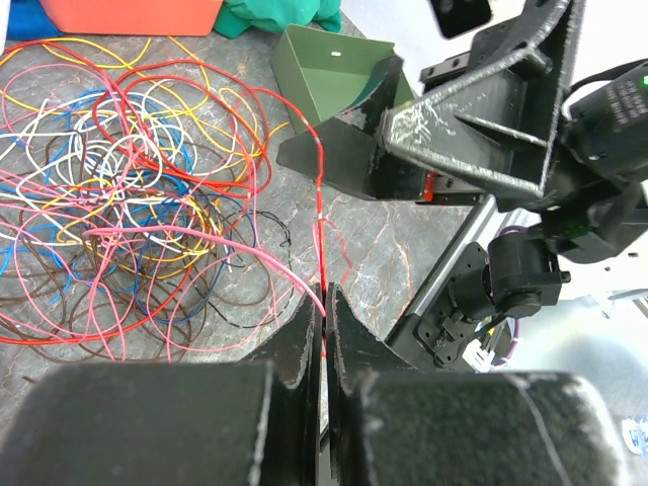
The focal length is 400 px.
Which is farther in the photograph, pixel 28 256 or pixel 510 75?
pixel 28 256

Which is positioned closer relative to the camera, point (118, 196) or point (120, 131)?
point (118, 196)

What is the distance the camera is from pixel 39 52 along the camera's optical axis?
0.392 metres

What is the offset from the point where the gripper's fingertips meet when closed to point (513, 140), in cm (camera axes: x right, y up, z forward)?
(8.6, 6.6, 3.1)

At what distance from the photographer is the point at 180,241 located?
1.241 ft

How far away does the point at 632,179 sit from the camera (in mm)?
256

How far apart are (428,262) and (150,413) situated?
0.533 m

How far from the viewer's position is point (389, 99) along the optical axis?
268 millimetres

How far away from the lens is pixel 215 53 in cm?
50.1

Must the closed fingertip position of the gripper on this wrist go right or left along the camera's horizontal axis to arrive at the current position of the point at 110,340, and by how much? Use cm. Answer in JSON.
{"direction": "left", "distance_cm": 18.1}

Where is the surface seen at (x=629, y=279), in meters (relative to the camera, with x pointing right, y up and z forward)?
(0.299, -0.035, 0.392)

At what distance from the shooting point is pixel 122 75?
0.422 meters

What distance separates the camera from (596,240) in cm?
29.1

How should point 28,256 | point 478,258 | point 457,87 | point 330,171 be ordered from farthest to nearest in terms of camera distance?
point 478,258
point 28,256
point 330,171
point 457,87

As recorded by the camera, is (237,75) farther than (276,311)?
Yes

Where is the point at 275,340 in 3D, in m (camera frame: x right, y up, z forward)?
(-0.012, -0.022, 0.092)

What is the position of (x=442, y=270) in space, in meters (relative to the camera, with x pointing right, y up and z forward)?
(0.153, -0.035, 0.537)

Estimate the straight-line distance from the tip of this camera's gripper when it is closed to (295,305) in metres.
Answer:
0.279

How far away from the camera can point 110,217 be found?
359 millimetres

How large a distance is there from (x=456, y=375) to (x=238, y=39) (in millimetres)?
588

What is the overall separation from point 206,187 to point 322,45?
0.270 metres

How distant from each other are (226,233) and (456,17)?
0.283 metres

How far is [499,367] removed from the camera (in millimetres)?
528

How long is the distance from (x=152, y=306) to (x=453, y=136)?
0.297m

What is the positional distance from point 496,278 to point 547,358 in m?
0.240

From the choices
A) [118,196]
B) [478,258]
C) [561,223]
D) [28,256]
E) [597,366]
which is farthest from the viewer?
[597,366]

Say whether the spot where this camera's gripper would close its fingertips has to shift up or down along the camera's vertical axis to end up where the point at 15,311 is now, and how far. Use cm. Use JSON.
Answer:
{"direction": "down", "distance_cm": 3.3}
